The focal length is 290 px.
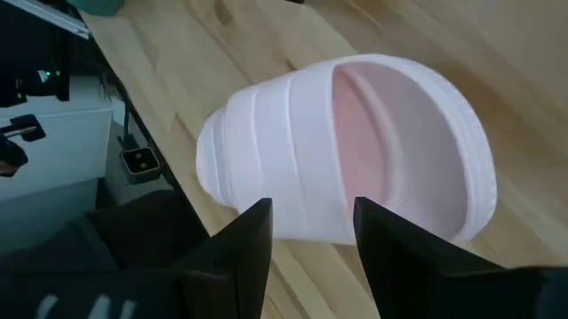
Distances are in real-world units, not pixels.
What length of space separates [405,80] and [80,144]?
3.741 m

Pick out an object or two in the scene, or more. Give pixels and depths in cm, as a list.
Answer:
- pink slide (356, 141): 15.4 cm

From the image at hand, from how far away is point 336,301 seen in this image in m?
0.279

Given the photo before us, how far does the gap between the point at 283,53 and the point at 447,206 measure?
7.41 inches

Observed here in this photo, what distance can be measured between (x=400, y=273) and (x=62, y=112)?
3.545 meters

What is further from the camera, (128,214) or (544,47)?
(128,214)

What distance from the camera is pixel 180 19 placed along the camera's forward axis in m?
0.340

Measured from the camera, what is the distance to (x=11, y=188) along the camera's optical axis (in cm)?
283.1

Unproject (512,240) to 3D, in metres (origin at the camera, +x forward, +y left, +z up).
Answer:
(0.172, -0.134, -0.048)

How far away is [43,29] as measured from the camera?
68.3 centimetres

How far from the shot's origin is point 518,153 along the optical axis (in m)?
0.160

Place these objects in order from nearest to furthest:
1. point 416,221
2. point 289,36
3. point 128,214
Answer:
1. point 416,221
2. point 289,36
3. point 128,214

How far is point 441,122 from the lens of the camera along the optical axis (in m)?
0.113

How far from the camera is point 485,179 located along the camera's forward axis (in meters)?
0.108

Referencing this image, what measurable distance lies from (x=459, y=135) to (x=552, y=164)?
0.292 ft

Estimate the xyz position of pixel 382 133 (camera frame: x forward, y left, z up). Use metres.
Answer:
(0.148, -0.048, 0.014)

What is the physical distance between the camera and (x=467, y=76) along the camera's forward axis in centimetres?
16.8

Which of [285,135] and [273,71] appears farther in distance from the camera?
[273,71]
